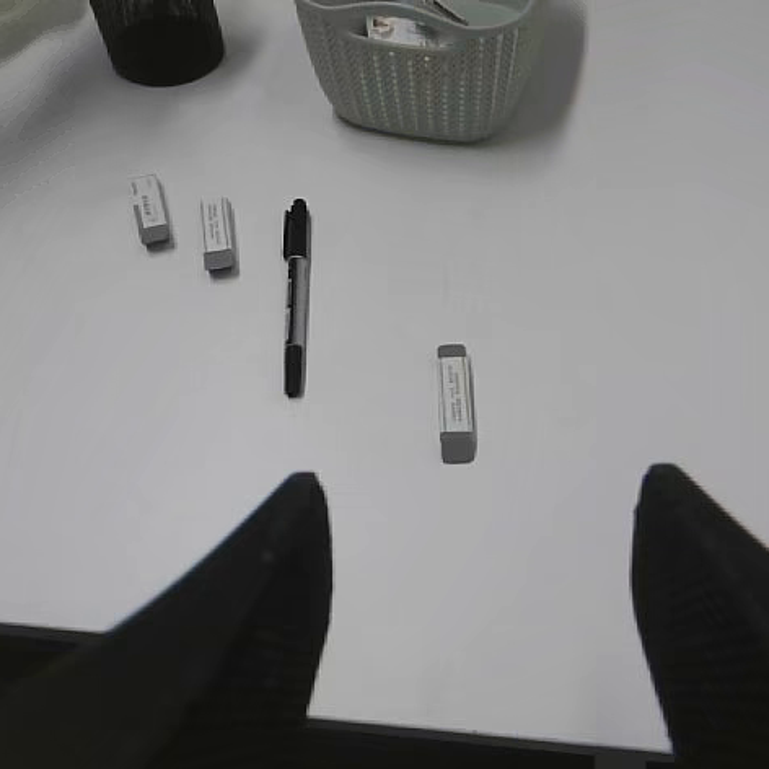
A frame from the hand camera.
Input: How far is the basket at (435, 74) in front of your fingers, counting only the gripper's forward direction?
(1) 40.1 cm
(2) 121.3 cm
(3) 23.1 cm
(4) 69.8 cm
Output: 1
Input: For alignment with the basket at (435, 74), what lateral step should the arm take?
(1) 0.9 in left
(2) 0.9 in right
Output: 1
